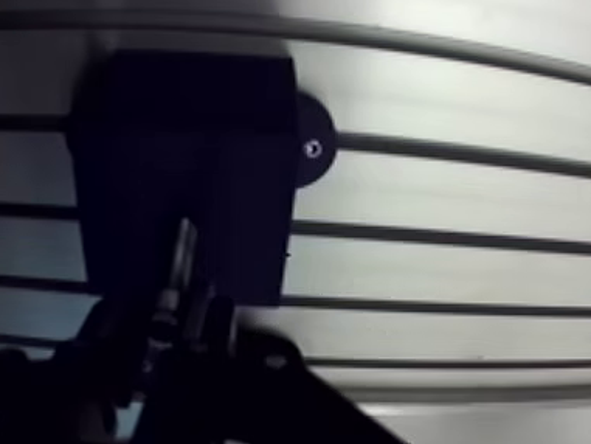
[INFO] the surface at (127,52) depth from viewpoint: 23.1cm
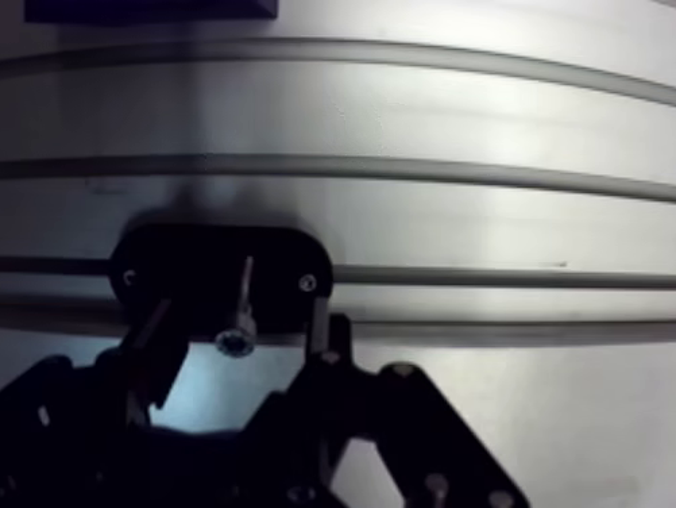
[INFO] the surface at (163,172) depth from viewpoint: 21.9cm
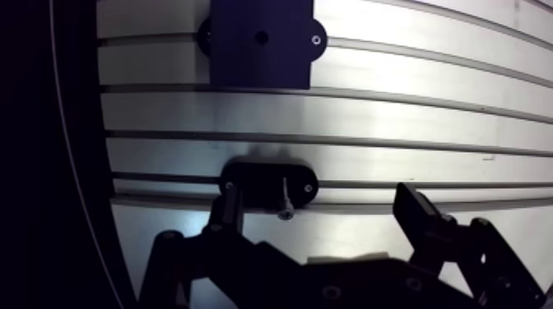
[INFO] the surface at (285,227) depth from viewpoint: 34.7cm
